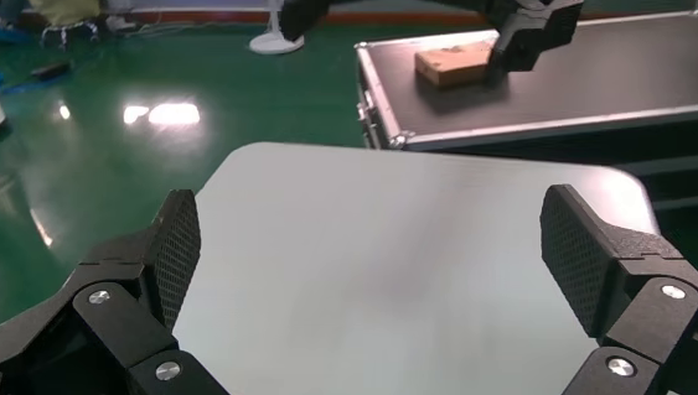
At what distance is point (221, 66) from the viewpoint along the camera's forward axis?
3144mm

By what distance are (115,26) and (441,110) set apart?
9.825 feet

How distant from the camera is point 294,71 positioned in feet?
10.290

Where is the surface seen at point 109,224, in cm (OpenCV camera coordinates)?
(-86.5, 9.8, 192.4)

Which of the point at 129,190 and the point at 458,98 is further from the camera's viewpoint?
the point at 129,190

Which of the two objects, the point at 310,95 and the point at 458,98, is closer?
the point at 458,98

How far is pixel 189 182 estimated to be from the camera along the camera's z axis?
2162mm

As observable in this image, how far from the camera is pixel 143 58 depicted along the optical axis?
10.407ft

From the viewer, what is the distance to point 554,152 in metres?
1.341

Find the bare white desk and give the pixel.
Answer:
(391, 244)

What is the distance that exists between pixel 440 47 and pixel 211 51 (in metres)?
2.045

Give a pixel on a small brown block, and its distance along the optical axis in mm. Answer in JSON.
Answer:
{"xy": [451, 65], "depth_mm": 1471}

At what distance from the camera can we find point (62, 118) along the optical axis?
8.309ft

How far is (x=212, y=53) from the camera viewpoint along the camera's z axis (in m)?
3.278

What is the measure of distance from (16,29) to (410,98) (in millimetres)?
3363

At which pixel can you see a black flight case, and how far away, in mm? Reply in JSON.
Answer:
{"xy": [615, 77], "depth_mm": 1501}

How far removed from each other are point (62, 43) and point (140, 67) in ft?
2.174

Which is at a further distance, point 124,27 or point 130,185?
point 124,27

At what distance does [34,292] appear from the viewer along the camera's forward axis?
163.8 centimetres

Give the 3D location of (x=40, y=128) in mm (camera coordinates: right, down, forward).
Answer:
(-1440, -324, 2451)
